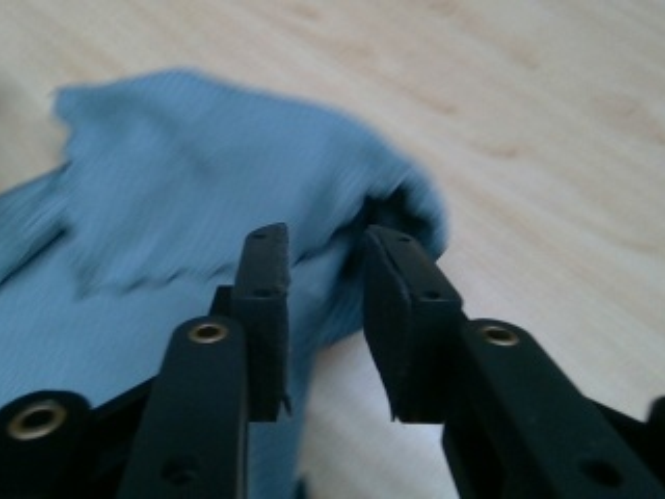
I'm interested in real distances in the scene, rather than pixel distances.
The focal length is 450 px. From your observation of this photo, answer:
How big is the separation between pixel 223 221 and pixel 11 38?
0.146 m

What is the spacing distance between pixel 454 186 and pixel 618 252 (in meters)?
0.068

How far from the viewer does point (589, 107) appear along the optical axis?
0.225 m

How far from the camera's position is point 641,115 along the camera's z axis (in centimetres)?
22.8

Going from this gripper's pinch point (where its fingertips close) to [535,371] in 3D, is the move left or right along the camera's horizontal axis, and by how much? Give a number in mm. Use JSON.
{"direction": "right", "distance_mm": 29}

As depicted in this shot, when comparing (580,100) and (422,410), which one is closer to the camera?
(422,410)

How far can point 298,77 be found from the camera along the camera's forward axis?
206 millimetres

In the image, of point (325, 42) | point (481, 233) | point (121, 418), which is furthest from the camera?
point (325, 42)

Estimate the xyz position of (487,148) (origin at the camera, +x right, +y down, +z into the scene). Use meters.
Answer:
(0.067, -0.044, 0.203)

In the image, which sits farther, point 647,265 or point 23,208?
point 647,265

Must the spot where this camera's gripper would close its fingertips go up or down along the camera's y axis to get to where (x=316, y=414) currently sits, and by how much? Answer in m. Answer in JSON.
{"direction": "down", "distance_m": 0.045}

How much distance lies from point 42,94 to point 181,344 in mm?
171

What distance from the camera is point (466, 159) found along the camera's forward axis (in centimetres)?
19.8

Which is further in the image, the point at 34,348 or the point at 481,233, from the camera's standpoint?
the point at 481,233

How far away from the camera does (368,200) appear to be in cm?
15.5

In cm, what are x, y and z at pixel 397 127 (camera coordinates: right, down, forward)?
(2.8, -5.3, 20.0)

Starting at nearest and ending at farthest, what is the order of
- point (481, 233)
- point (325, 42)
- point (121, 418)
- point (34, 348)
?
point (121, 418), point (34, 348), point (481, 233), point (325, 42)

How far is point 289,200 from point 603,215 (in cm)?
13.4

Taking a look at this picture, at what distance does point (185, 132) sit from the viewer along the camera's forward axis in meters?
0.153

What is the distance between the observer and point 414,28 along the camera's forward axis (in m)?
0.234

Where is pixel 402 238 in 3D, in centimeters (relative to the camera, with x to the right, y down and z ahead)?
(1.4, -0.2, 9.6)

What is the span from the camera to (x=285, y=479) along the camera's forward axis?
0.113 metres

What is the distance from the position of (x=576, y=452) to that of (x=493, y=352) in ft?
0.060

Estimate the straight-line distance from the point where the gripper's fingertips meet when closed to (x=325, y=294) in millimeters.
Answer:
22

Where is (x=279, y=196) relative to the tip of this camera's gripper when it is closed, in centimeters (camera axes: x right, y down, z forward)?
(-1.6, -2.4, 3.7)

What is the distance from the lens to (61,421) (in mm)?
53

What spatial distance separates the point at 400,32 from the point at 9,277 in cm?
20.6
